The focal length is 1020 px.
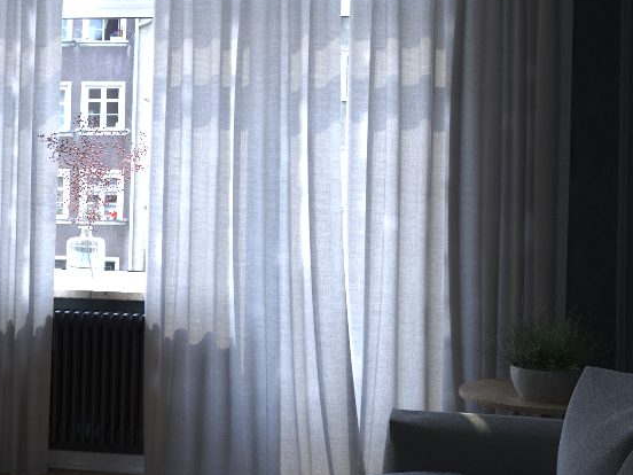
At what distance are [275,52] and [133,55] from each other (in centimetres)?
91

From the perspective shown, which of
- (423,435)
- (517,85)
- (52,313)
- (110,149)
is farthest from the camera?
(110,149)

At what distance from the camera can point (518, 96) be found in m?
4.24

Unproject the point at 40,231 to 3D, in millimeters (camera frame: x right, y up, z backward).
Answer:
(-1247, 29, -4575)

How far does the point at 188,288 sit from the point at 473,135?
1.40 meters

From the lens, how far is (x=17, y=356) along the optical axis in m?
4.59

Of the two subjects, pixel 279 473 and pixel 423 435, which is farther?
pixel 279 473

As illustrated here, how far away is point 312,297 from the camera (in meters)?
4.38

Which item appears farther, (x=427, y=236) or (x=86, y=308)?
(x=86, y=308)

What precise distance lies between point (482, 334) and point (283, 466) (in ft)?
3.36

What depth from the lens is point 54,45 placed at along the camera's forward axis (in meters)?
4.58

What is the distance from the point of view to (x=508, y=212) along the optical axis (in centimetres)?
431

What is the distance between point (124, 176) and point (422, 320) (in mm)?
1560

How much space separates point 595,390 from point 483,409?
149 centimetres

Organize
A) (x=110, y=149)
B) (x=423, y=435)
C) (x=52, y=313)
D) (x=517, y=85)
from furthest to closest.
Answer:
(x=110, y=149), (x=52, y=313), (x=517, y=85), (x=423, y=435)

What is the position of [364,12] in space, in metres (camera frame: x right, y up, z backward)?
(0.21, 0.98, -4.38)

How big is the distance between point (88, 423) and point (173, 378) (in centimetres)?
48

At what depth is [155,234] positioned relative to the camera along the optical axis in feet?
14.8

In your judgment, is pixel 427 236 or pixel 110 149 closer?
pixel 427 236

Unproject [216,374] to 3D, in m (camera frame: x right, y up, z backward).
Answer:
(-0.44, -0.60, -4.47)

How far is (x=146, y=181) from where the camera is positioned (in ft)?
16.2

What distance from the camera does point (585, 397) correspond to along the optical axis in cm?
287

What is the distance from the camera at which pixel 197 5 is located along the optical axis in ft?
14.5
